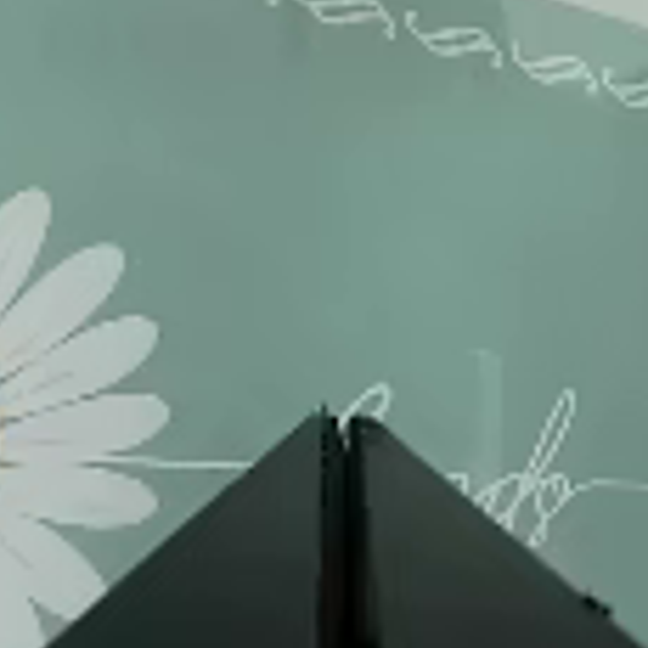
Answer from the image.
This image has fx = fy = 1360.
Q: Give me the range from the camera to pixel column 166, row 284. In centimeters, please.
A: 31.4cm
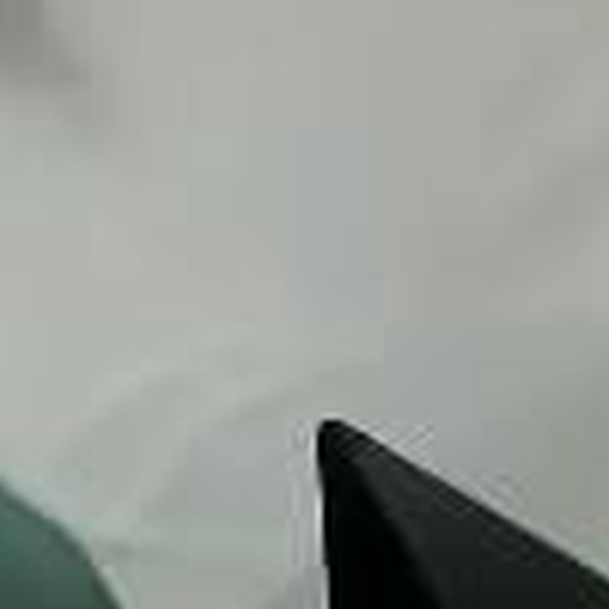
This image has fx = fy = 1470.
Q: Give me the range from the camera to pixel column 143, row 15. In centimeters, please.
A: 23.5cm
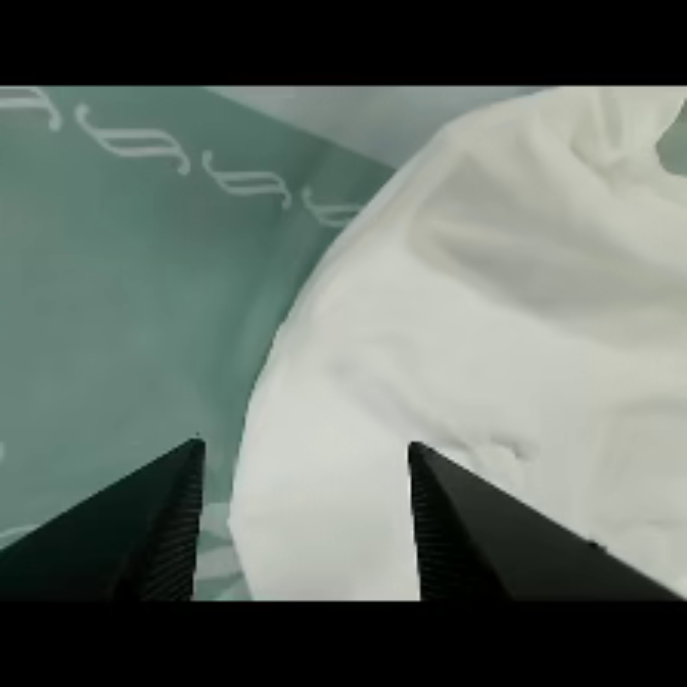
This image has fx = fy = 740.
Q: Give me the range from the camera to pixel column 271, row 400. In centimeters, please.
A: 25.4cm
